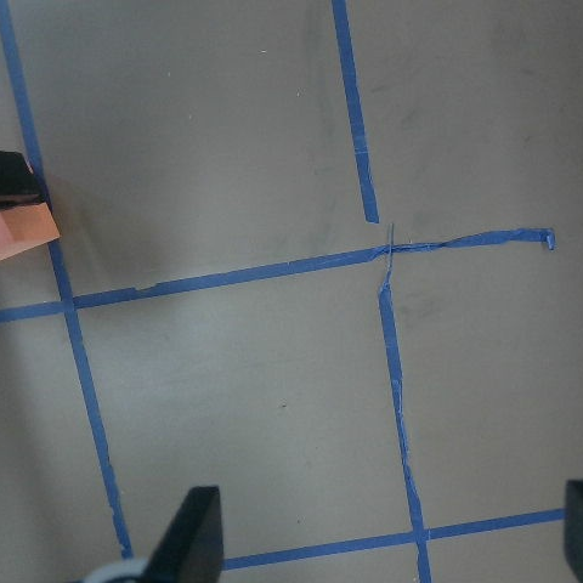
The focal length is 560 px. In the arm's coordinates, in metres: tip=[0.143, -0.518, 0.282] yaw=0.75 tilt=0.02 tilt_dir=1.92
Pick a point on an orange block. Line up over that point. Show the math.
Orange block: pixel (3, 233)
Going straight down, the gripper lands at: (363, 334)
Gap right in the picture ≈ -0.242 m
Gap up in the picture ≈ 0.085 m
Picture right, in the arm's axes = (cos(yaw), sin(yaw)) = (cos(0.75), sin(0.75)) = (0.732, 0.682)
Picture up, in the arm's axes = (-sin(yaw), cos(yaw)) = (-0.682, 0.732)
Move = gap right × picture right + gap up × picture up = -0.242 × (0.732, 0.682) + 0.085 × (-0.682, 0.732) = (-0.235, -0.103) m
Goal = tip + move = (0.143, -0.518) + (-0.235, -0.103) = (-0.092, -0.621) m
Length of the move = √((-0.235)² + (-0.103)²) = 0.257 m
Lined up to begin with (within 0.02 m)? 0.257 ≥ 0.02, so no
